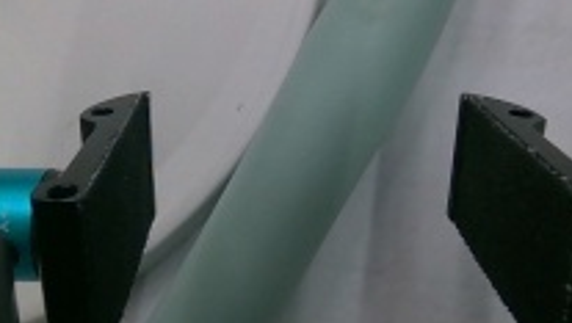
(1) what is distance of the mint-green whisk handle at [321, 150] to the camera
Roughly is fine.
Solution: 12cm.
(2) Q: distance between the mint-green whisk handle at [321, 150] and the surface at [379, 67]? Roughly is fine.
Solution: 2cm.
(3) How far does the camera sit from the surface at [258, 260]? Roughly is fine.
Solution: 12cm.
